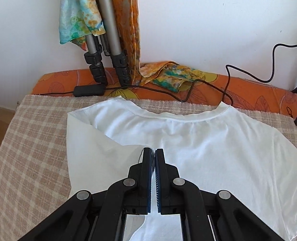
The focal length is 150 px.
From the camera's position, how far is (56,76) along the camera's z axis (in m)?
0.33

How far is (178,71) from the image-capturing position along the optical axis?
0.25 m

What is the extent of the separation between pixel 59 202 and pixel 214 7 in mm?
360

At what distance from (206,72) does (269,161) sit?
19.6 centimetres

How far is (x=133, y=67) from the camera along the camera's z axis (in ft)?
0.73

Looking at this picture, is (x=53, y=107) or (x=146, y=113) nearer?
(x=146, y=113)

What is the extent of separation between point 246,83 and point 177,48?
15.5 centimetres

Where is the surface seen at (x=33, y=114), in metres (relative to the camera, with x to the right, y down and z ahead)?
(-0.260, -0.011, 0.260)

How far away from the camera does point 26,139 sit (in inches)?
8.95

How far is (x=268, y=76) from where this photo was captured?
0.22m

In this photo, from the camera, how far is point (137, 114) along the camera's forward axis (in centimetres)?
22.0

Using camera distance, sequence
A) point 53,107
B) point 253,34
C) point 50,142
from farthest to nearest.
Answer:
point 53,107 > point 50,142 > point 253,34

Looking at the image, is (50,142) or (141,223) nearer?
(141,223)

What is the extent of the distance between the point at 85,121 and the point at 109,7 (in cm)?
16.8

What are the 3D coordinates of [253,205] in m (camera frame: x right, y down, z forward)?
(0.134, 0.111, 0.132)

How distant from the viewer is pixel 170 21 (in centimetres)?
19.0

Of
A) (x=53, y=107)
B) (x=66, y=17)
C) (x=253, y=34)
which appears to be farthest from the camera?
(x=53, y=107)

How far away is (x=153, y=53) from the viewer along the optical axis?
25.1cm

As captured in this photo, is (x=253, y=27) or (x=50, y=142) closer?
(x=253, y=27)

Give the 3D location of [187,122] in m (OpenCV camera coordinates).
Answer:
(0.055, 0.003, 0.206)

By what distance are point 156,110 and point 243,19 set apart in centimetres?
20.4

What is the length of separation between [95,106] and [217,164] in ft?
0.66

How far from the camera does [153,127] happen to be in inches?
8.07
